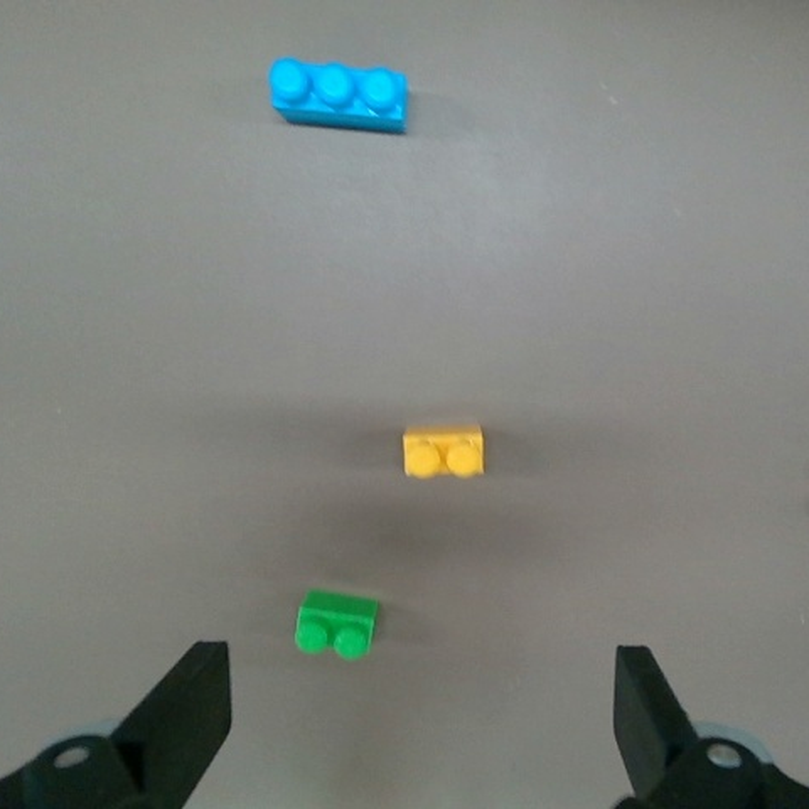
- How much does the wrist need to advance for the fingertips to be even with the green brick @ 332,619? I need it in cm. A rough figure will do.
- 37 cm
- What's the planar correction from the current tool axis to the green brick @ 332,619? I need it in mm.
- left 102 mm and down 143 mm
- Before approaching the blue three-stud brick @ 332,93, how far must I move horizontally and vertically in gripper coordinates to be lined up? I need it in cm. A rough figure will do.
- left 8 cm and up 26 cm
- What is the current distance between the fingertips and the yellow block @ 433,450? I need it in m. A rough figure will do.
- 0.35 m
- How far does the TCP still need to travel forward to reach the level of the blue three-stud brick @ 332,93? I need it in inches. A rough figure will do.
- 12 in
